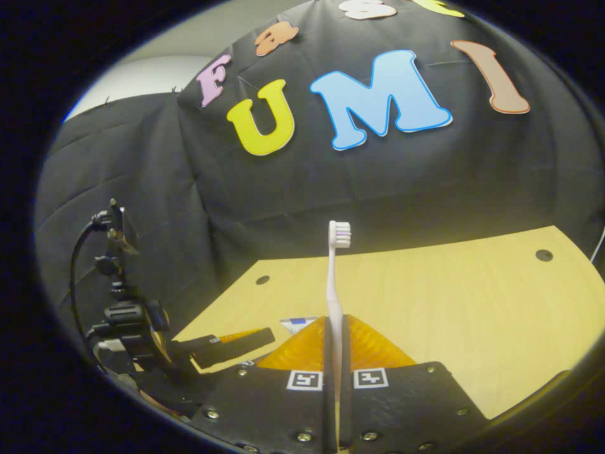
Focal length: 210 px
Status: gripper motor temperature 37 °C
**Question:** In this picture, how far from the camera is the toothbrush @ column 334, row 312 in metres? Format: JSON
**Answer:** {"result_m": 0.134}

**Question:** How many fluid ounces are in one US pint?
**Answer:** 16 fluid ounces

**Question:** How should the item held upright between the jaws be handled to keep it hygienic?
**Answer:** Hold the handle, avoid the bristles

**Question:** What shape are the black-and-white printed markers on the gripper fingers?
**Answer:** Roughly square

**Question:** So how far away from us is the point at column 223, row 306 in this picture in metres? Format: JSON
**Answer:** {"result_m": 0.526}

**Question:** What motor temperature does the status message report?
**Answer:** The reported gripper motor temperature is 37 °C.

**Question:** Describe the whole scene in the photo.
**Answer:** A fisheye view shows a gripper holding a white toothbrush upright in front of a light wooden table. Behind it hangs a black cloth decorated with large colorful letters, and another dark device with a cable is on the left.

